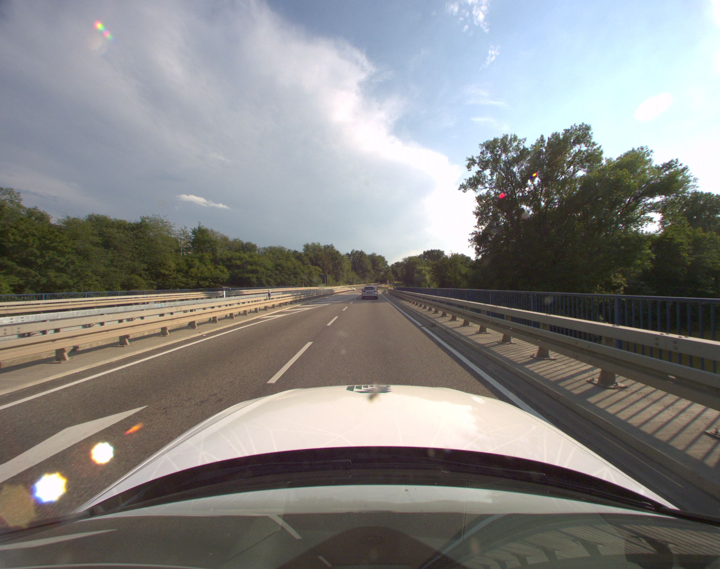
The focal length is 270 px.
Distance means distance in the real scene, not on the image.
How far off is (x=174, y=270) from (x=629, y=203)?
316 feet

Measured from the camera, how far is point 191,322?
9.38m

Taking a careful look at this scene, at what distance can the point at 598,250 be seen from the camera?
44566mm

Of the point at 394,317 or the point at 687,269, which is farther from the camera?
the point at 687,269

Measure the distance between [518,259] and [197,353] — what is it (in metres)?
49.5

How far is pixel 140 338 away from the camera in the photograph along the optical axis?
756cm

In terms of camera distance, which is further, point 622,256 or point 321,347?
point 622,256

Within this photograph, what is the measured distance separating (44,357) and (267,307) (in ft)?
34.2

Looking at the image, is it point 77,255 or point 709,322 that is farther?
point 77,255

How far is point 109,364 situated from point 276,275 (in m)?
77.4

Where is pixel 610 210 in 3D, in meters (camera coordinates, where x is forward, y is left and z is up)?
(50.36, -45.92, 13.33)

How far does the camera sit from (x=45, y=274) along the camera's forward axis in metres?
40.1

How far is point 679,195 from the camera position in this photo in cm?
4869

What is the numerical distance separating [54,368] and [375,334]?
22.4 feet

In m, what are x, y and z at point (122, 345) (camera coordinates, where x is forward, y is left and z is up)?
(6.55, 5.91, -1.51)

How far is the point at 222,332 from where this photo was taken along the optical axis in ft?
29.1

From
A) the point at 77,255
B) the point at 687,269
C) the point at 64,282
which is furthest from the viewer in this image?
the point at 687,269

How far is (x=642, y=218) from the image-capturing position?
175 ft

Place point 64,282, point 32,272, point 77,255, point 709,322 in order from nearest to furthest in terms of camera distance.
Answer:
1. point 709,322
2. point 32,272
3. point 64,282
4. point 77,255

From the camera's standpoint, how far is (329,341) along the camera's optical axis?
285 inches

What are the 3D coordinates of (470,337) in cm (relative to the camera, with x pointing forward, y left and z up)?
(718, -283, -143)

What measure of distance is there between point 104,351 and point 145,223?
7351cm

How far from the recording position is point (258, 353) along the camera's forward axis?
241 inches
